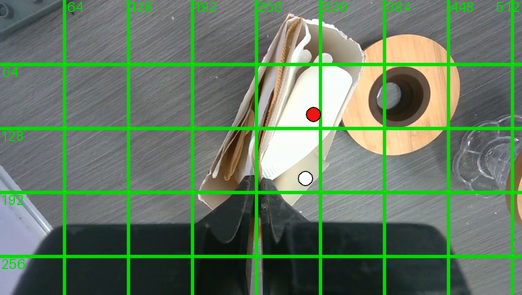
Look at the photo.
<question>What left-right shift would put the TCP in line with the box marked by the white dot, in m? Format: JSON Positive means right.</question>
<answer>{"right_m": 0.031}</answer>
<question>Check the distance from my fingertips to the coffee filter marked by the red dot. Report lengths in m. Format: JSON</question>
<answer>{"result_m": 0.048}</answer>
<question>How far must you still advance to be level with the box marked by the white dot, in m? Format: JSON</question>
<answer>{"result_m": 0.012}</answer>
